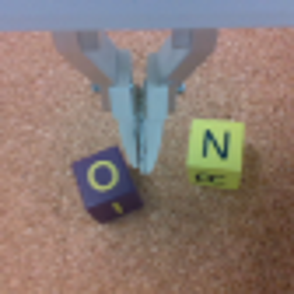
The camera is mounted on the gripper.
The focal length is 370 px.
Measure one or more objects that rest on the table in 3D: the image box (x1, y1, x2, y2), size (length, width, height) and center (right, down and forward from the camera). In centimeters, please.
- purple letter cube: [74, 147, 144, 224]; [3.7, 3.5, 3.4]; [-2.5, 2.7, 25.0] cm
- yellow letter cube: [186, 119, 245, 189]; [3.6, 3.5, 3.4]; [4.7, 0.6, 24.9] cm

